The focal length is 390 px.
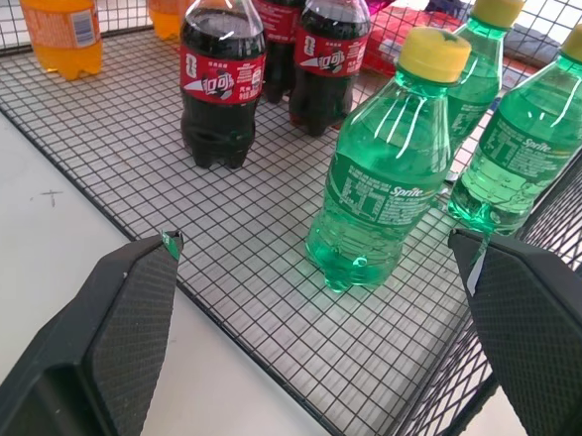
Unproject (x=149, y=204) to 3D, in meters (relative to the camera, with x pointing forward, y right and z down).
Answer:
(0.292, -0.107, -0.010)

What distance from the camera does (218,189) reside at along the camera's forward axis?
319 mm

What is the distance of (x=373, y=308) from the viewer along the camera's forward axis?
0.874 ft

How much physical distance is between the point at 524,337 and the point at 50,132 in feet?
1.224

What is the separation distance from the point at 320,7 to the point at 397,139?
0.181 m

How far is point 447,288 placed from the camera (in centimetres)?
29.1

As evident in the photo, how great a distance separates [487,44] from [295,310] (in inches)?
8.68

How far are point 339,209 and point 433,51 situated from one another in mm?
93

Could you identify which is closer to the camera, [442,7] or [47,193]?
[47,193]

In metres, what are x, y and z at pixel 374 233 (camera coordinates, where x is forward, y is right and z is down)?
(0.225, 0.048, 0.009)

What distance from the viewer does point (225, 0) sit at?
0.845 ft

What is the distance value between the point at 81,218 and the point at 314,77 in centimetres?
22.1

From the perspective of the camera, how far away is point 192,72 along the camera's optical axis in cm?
27.3

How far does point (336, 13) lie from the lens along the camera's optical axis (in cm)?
31.3

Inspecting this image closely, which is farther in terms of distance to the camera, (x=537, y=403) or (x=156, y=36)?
(x=156, y=36)

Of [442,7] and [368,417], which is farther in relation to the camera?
[442,7]

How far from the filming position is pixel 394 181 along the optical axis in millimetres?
197

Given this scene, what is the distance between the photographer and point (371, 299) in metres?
0.272

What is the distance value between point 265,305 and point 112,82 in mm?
306

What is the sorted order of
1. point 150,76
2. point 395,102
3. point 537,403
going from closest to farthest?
point 537,403 → point 395,102 → point 150,76

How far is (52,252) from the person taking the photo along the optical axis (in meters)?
0.248

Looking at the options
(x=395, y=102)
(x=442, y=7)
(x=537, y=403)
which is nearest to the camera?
(x=537, y=403)

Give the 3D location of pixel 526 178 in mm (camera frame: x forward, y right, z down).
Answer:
(281, 169, -28)
